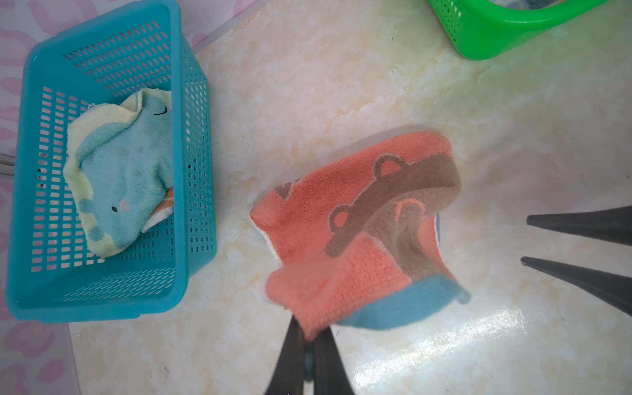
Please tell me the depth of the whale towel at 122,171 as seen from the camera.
12.5 in

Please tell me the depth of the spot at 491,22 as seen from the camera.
7.6 in

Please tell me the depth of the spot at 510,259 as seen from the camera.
9.8 in

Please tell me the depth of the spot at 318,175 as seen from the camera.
10.9 in

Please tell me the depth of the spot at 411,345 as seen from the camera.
10.3 in

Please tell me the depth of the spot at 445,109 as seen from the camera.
11.1 in

